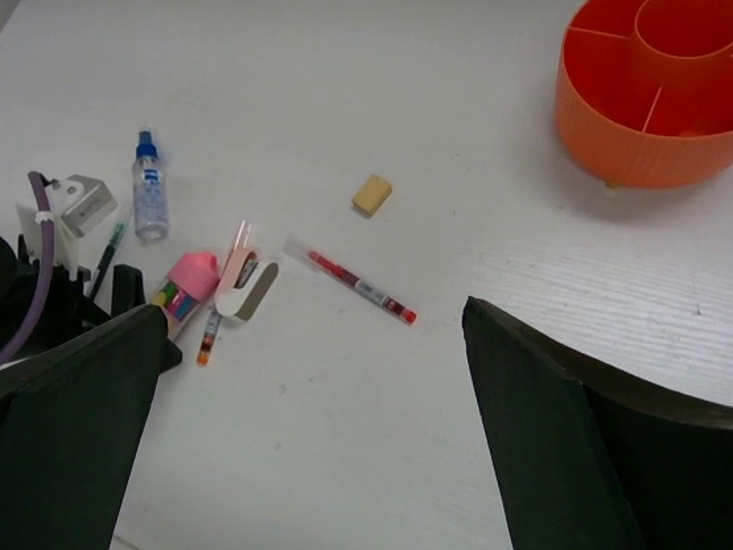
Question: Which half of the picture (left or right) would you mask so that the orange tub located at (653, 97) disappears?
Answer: right

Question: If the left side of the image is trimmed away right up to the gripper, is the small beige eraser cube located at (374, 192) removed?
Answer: no

